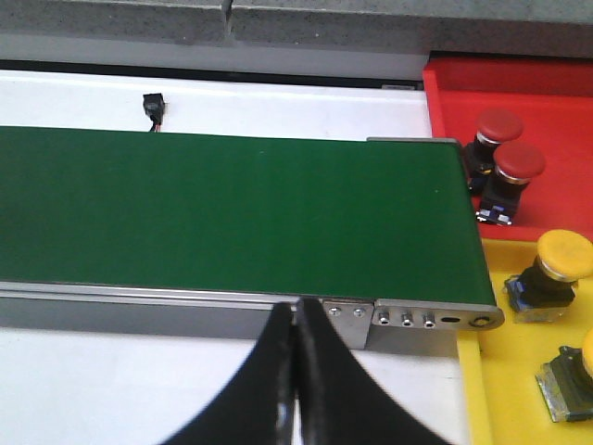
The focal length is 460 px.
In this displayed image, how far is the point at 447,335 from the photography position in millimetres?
344

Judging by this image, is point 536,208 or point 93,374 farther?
point 536,208

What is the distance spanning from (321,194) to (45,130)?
24.4 centimetres

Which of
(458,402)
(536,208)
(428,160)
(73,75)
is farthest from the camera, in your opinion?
(73,75)

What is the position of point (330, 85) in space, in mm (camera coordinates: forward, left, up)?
(548, -44, 151)

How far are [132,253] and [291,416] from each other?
0.871ft

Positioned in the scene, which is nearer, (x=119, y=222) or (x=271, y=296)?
(x=271, y=296)

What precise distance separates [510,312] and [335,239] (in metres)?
0.152

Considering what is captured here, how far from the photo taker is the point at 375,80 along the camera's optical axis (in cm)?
54.3

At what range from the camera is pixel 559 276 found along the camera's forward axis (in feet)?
0.983

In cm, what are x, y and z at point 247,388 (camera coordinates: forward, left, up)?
(7.5, 0.7, -2.9)

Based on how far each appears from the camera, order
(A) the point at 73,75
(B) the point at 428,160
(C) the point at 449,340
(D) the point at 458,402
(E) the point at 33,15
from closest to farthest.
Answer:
(D) the point at 458,402 < (C) the point at 449,340 < (B) the point at 428,160 < (E) the point at 33,15 < (A) the point at 73,75

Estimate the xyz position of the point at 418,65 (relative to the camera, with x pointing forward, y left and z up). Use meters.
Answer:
(0.519, -0.141, 0.165)

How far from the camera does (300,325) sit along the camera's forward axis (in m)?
0.097

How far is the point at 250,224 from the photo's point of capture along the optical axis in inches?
12.92

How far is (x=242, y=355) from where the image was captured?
34.1 cm

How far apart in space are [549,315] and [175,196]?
0.292 metres

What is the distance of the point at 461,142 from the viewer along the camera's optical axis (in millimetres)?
477

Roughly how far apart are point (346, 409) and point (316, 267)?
0.238 metres

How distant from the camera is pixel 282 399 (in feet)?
0.238

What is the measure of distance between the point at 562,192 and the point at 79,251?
16.42 inches

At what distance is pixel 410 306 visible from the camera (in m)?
0.285

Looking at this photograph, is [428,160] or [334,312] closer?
[334,312]
